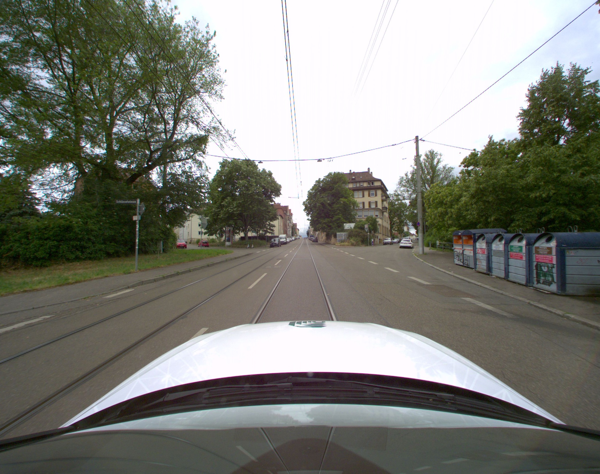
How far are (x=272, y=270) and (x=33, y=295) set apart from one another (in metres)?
7.54

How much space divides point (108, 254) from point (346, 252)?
1900 centimetres

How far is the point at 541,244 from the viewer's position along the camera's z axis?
6573 mm

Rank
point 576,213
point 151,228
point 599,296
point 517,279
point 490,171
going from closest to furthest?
point 599,296, point 517,279, point 576,213, point 490,171, point 151,228

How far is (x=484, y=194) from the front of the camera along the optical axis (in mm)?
11724

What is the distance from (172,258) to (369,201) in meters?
59.7

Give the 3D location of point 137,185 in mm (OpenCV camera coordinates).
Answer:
(-11116, -3319, 14932)

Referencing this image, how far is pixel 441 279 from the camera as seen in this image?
351 inches

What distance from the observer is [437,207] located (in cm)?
2087

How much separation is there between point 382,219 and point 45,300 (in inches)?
2602

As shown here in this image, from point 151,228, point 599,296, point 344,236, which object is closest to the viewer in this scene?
point 599,296

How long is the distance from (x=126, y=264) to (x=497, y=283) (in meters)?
16.3

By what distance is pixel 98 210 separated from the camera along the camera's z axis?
1281 cm

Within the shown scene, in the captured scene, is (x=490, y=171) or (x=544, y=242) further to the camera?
(x=490, y=171)

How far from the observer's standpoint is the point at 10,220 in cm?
3173

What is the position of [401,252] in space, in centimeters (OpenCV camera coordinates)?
(1039, 180, 2406)

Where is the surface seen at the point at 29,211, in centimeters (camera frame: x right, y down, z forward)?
(-4041, -344, 3301)

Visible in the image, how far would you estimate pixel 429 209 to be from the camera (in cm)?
2034

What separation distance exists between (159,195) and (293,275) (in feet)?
37.0

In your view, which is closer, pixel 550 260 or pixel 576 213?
pixel 550 260

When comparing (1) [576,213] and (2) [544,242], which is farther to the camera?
(1) [576,213]

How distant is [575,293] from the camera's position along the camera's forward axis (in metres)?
5.87

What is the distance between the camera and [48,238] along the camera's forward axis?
11.0m
